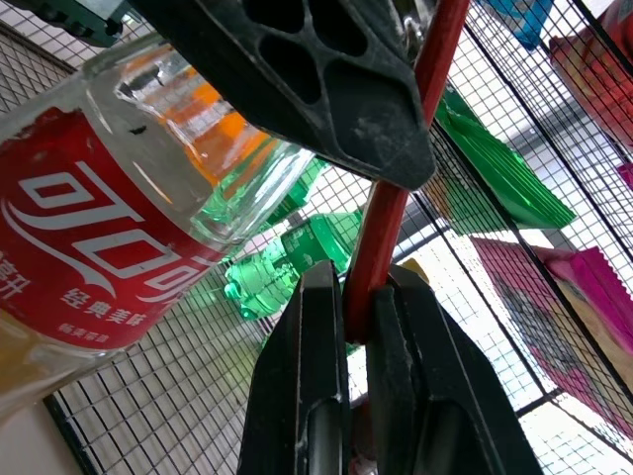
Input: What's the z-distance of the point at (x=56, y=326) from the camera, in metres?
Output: 0.085m
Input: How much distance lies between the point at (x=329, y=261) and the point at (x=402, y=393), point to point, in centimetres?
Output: 4.0cm
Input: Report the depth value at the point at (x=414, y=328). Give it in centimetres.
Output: 6.9cm
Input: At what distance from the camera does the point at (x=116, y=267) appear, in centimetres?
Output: 8.4cm
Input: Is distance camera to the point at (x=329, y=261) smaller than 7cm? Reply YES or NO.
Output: NO
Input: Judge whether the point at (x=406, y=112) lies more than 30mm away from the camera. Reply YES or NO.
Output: YES
